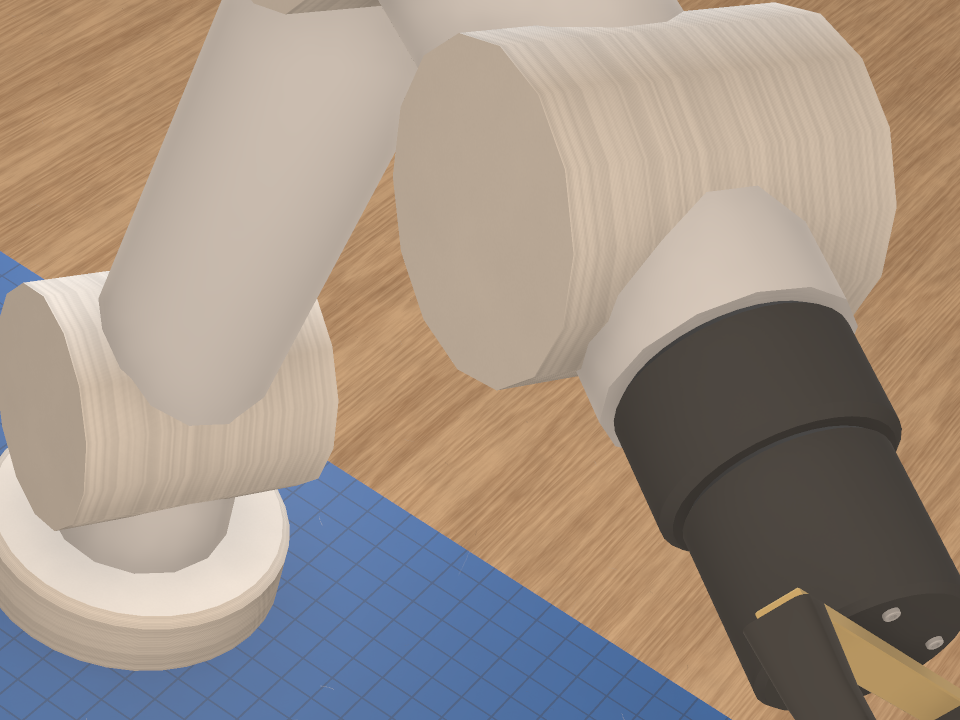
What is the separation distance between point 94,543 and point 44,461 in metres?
0.053

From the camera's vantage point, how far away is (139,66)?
285.1cm

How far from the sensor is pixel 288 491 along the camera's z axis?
4.019ft

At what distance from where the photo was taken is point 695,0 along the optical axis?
3.235 metres

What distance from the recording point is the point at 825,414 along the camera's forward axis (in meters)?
0.695

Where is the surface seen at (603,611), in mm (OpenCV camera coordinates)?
(115, 234, 2376)

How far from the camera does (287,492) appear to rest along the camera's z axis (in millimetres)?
1224

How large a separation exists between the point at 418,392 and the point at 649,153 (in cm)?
183.5

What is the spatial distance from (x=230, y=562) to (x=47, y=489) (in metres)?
0.098

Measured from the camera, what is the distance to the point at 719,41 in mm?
754

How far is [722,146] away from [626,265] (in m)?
0.046

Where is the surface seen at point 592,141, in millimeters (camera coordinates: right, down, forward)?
(31, -61, 711)

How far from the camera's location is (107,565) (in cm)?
111.3

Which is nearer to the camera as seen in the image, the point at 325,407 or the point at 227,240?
the point at 227,240

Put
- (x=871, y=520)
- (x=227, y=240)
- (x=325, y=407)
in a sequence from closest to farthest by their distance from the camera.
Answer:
1. (x=871, y=520)
2. (x=227, y=240)
3. (x=325, y=407)

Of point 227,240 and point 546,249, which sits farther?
point 227,240

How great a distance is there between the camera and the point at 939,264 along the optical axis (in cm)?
292.4

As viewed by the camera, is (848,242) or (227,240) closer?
(848,242)

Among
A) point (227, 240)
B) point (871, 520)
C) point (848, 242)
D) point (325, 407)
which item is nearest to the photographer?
point (871, 520)

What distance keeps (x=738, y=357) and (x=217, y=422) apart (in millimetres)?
395

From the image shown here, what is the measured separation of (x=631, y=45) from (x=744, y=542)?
15.3 centimetres

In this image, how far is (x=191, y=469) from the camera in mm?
1059

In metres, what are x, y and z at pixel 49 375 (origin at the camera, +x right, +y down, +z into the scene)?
(-0.178, 0.006, 1.052)
